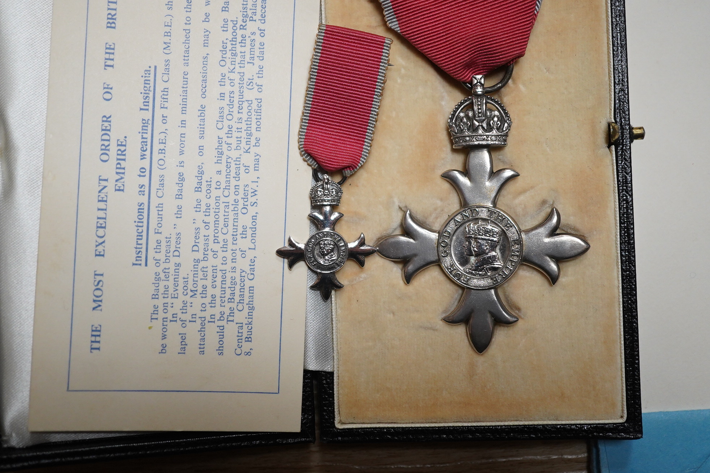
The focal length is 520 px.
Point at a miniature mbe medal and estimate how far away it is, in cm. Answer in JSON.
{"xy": [338, 142], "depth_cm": 13.3}
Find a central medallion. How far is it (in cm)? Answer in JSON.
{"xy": [480, 247], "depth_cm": 13.8}
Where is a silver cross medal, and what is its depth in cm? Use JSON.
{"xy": [481, 224], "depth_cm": 13.8}
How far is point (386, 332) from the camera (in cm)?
13.8
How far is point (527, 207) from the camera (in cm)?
14.1
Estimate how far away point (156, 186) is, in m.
0.132
